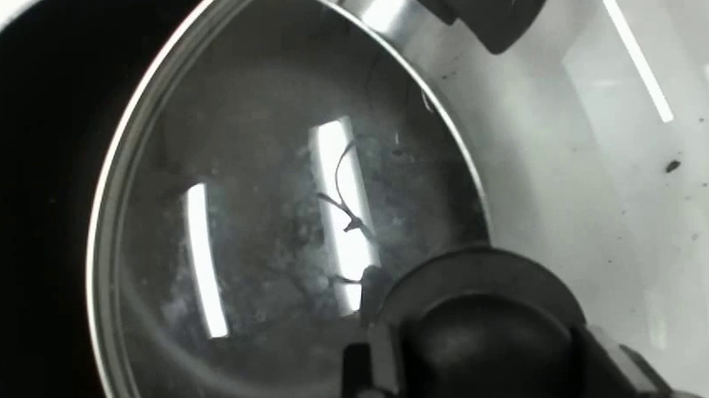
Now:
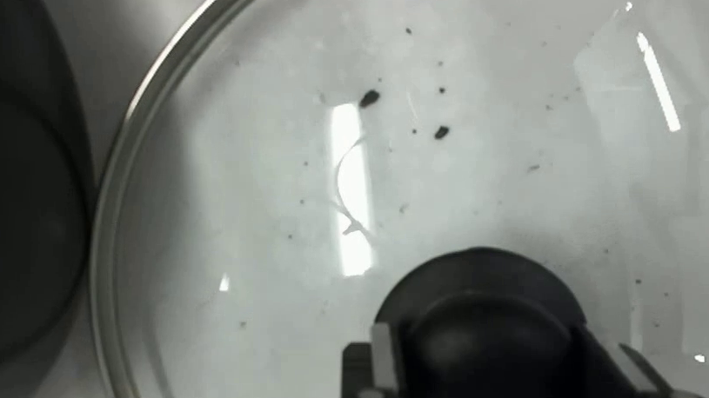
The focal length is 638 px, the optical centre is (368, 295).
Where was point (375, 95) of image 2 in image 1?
[676, 164]
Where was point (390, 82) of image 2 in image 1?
[687, 155]
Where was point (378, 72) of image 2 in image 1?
[679, 149]
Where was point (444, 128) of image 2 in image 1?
out of view
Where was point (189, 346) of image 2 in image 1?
hidden
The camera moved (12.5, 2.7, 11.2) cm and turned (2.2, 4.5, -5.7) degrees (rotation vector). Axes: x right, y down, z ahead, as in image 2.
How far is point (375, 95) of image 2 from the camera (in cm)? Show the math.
Match in image 1: (676, 164)
Lens distortion: small
With the camera's turn undone = (676, 164) rotated by (-2.2, -4.5, 5.7) degrees = (624, 221)
Parallax in x = 624 - 375 = 249 px
Pixels from centre = 624 - 368 = 256 px
Depth = (focal length * move right - pixels from centre * move ahead) / parallax = (638 * 12.5 - 256 * 11.2) / 249 = (7975 - 2867.2) / 249 = 5107.8 / 249 = 20.5 cm
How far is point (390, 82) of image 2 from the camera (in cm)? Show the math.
Match in image 1: (687, 155)
Lens distortion: small
With the camera's turn undone = (687, 155) rotated by (-2.2, -4.5, 5.7) degrees = (635, 213)
Parallax in x = 635 - 390 = 245 px
Pixels from centre = 635 - 368 = 267 px
Depth = (focal length * move right - pixels from centre * move ahead) / parallax = (638 * 12.5 - 267 * 11.2) / 245 = (7975 - 2990.4) / 245 = 4984.6 / 245 = 20.3 cm
